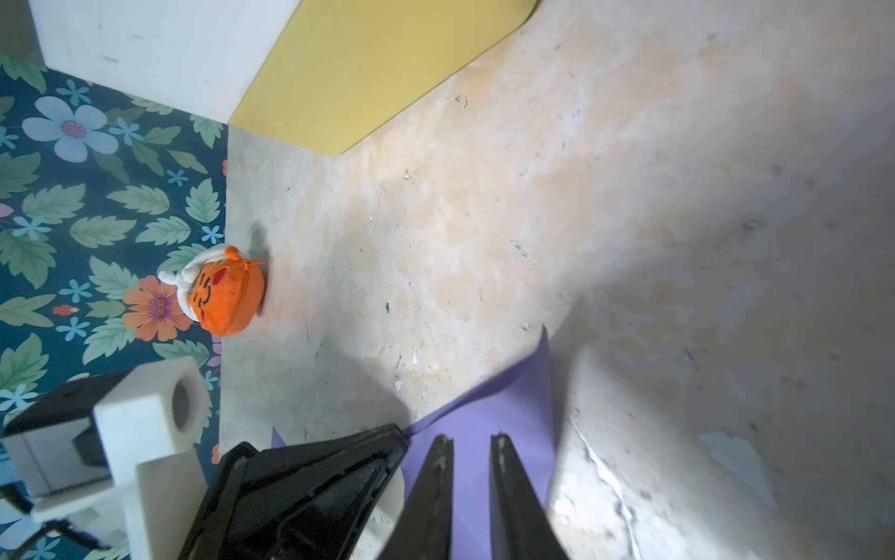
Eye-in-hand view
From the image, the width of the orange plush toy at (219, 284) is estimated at 9.9 cm.
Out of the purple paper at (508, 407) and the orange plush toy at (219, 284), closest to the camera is the purple paper.
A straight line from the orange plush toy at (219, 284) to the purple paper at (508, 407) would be 35.0 cm long.
